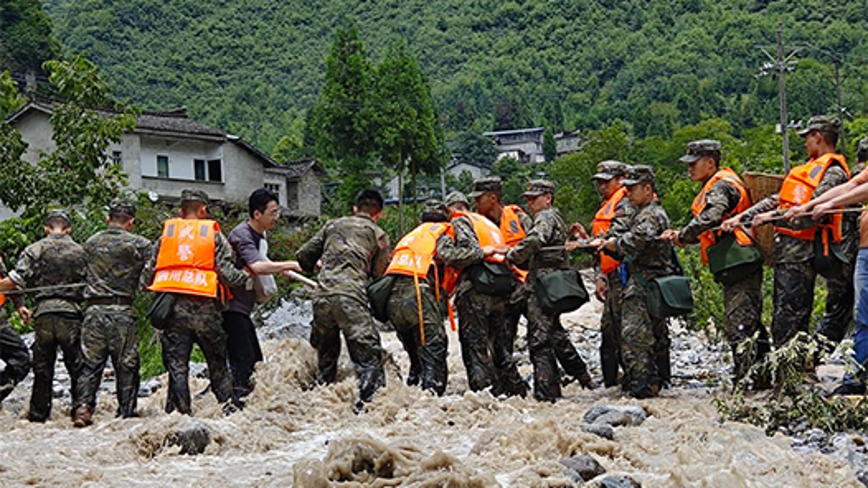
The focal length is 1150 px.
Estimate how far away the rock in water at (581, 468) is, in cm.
620.9
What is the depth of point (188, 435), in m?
7.47
